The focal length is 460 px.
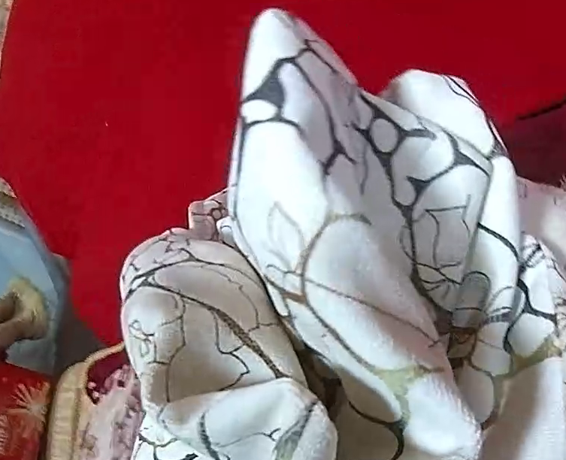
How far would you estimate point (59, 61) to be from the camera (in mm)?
513

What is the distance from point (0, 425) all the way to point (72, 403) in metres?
0.164

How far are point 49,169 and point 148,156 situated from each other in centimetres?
27.3

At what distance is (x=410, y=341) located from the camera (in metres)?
0.076

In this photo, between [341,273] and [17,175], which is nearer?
[341,273]

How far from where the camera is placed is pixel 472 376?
0.096m

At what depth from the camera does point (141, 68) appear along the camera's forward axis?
17.20 inches

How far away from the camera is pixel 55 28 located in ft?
1.597

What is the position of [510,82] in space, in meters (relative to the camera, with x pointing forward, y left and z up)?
(0.239, -0.126, 0.095)

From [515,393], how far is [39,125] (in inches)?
27.52

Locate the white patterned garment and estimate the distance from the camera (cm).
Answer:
[398,301], 7.9 cm

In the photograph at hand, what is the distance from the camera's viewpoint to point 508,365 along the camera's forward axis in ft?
0.317

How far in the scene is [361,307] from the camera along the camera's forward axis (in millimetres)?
78

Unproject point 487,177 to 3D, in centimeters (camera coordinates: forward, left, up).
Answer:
(9.9, -4.6, 1.4)

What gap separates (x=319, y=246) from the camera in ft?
0.267

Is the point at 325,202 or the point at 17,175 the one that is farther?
the point at 17,175

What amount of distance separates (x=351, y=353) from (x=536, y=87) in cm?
22.8

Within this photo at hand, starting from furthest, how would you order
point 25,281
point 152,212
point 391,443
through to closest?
point 25,281 → point 152,212 → point 391,443
